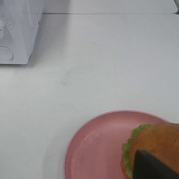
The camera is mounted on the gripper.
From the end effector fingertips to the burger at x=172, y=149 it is 20.8 cm.
